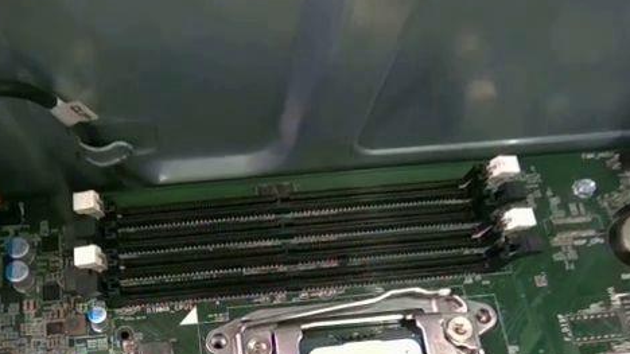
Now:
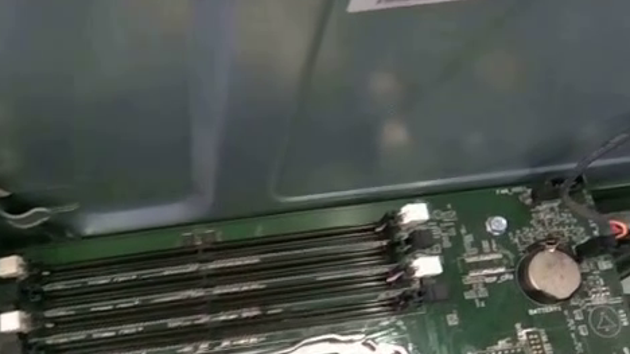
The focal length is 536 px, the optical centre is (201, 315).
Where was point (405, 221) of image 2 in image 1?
[495, 174]
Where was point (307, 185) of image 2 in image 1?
[393, 134]
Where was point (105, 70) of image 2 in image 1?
out of view
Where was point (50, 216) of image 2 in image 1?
[129, 154]
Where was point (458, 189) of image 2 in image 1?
[542, 151]
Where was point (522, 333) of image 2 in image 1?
[616, 297]
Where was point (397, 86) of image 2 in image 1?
[517, 3]
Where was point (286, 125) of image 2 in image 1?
[391, 50]
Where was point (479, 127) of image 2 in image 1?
[585, 67]
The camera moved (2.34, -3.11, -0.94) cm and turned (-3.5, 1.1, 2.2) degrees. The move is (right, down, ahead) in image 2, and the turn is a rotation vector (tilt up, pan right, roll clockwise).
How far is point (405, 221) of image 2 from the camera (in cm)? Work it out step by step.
Match in image 1: (495, 174)
Lens distortion: small
With the camera's turn undone = (495, 174) rotated by (3.5, -1.1, -2.2) degrees = (481, 129)
Parallax in y = 129 - 221 = -92 px
Pixels from centre = 129 - 315 = -186 px
Depth = (focal length · move down - pixels from centre · move ahead) / parallax = (536 · (-3.11) - (-186) · (-0.94)) / (-92) = (-1666.96 - 174.84) / (-92) = -1841.8 / (-92) = 20.0 cm
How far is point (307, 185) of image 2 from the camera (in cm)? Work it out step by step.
Match in image 1: (393, 134)
Lens distortion: small
With the camera's turn undone = (393, 134) rotated by (3.5, -1.1, -2.2) degrees = (378, 91)
Parallax in y = 91 - 185 = -94 px
Pixels from centre = 91 - 315 = -224 px
Depth = (focal length · move down - pixels from centre · move ahead) / parallax = (536 · (-3.11) - (-224) · (-0.94)) / (-94) = (-1666.96 - 210.56) / (-94) = -1877.52 / (-94) = 20.0 cm
